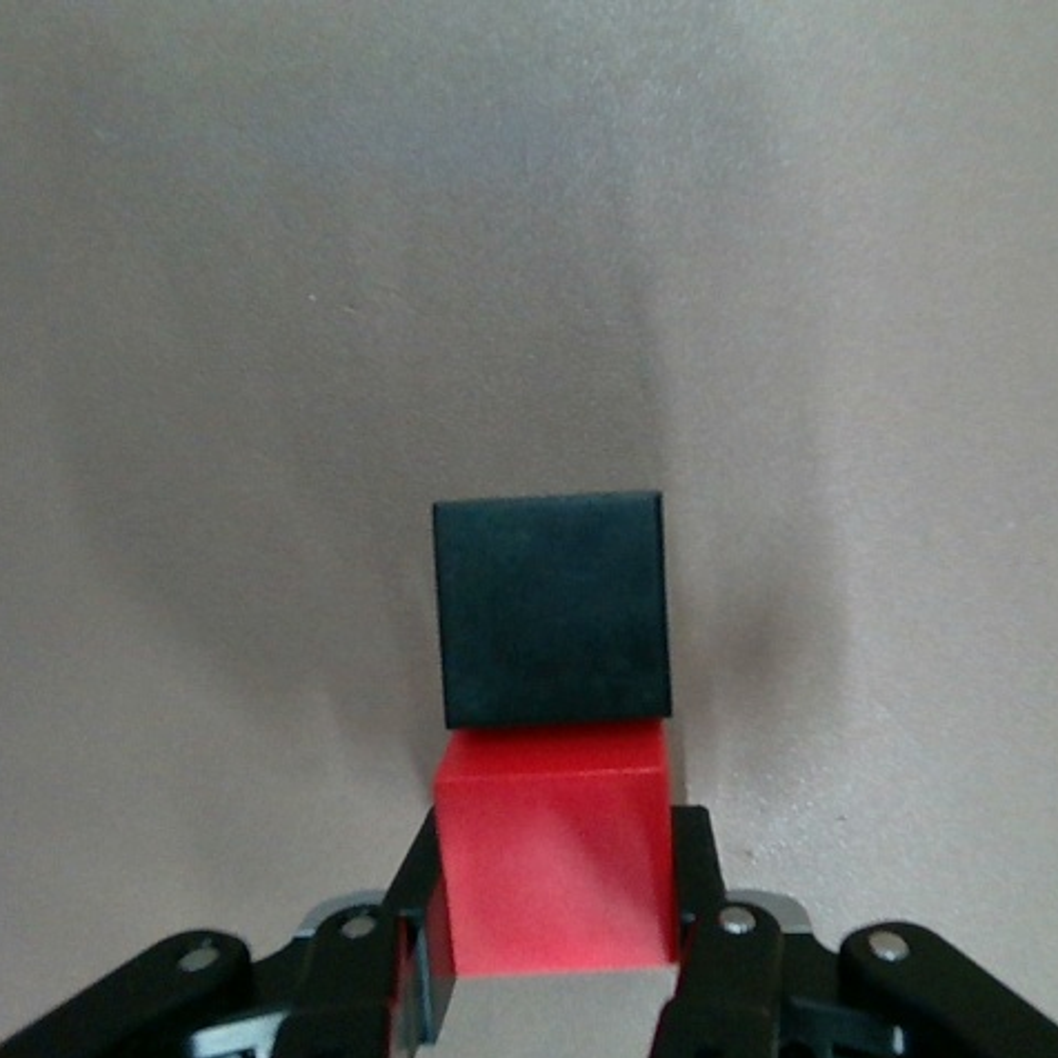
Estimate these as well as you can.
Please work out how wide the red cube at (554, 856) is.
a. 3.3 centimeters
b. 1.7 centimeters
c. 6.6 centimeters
a.
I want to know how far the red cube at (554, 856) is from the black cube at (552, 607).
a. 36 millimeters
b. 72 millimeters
a.
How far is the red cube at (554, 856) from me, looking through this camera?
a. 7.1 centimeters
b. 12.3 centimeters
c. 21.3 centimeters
b.
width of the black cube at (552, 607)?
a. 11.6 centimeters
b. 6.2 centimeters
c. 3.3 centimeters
c.
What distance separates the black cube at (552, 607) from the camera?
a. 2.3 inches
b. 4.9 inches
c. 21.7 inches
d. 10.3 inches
b.
